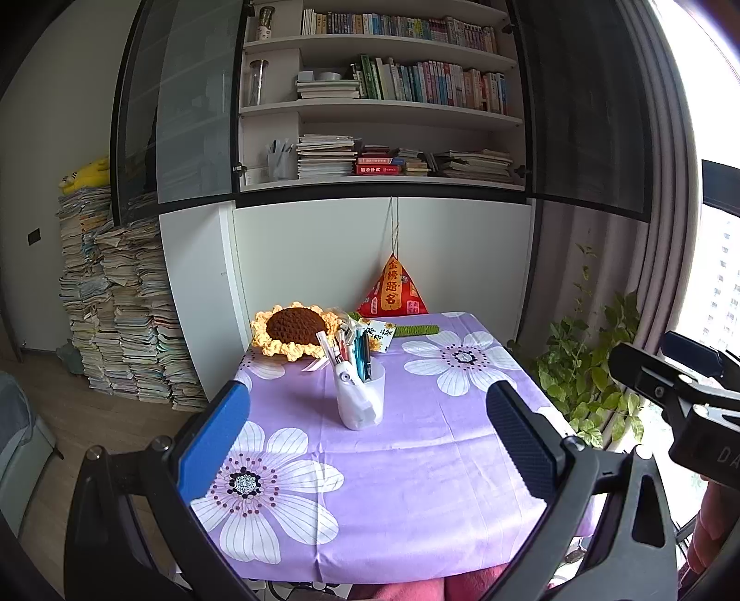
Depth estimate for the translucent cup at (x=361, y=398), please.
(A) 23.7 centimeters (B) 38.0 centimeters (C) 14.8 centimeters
(B) 38.0 centimeters
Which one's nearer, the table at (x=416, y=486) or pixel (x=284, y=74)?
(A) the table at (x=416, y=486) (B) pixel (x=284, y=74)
(A) the table at (x=416, y=486)
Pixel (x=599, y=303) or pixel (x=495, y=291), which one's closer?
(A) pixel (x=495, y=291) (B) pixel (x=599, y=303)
(B) pixel (x=599, y=303)
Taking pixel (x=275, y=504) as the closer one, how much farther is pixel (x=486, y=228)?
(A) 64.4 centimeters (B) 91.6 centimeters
(A) 64.4 centimeters
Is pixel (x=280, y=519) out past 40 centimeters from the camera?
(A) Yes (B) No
(B) No
